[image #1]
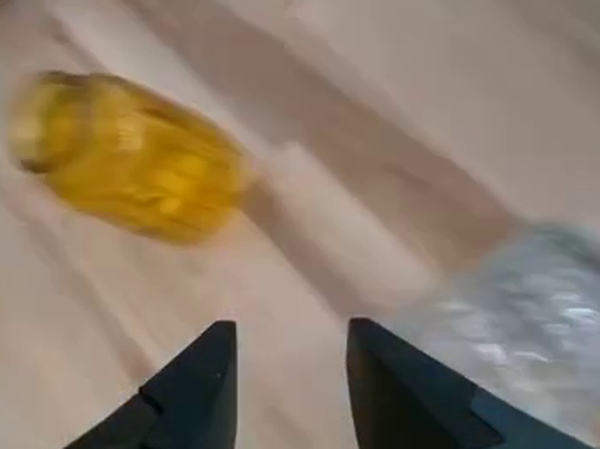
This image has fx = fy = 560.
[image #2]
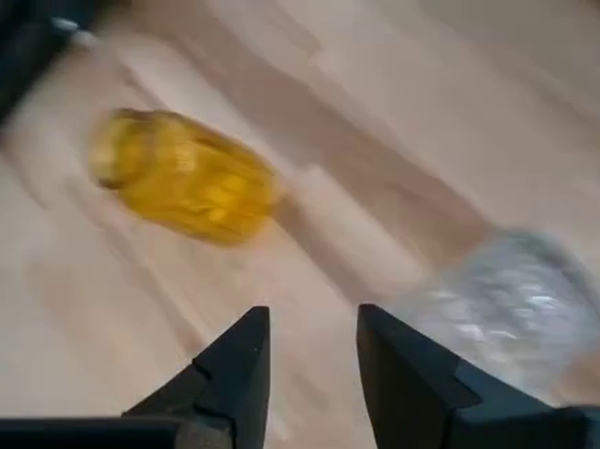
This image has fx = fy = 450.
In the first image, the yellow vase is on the left.
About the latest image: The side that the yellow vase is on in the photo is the left.
